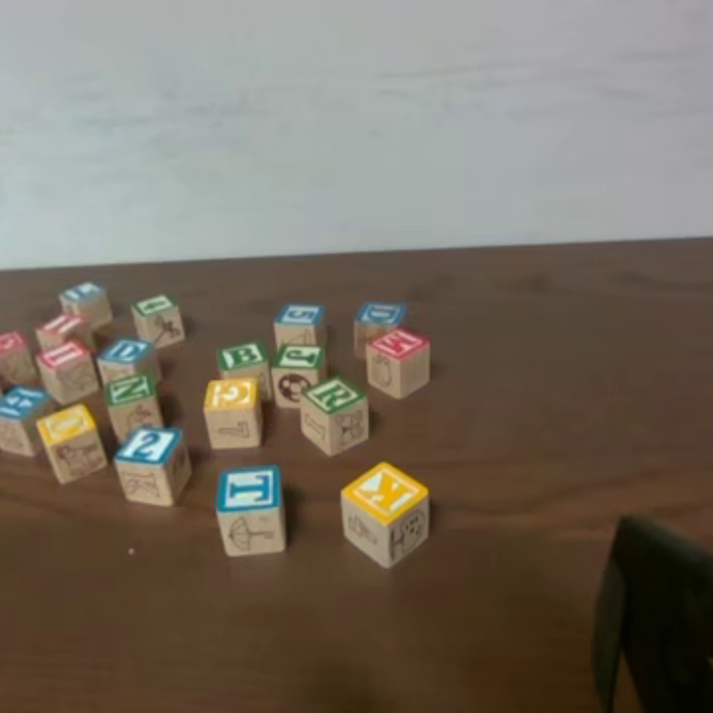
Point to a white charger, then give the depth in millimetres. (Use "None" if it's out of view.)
None
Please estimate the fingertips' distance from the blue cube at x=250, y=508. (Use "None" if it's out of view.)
207 millimetres
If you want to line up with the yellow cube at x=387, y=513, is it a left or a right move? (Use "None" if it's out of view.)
right
